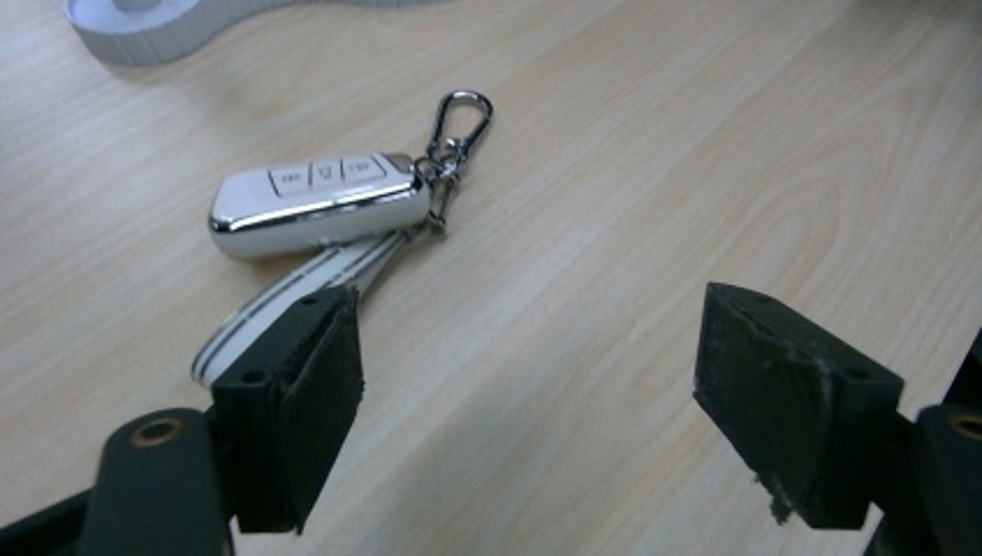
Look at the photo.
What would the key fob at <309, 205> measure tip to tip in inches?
2.6 inches.
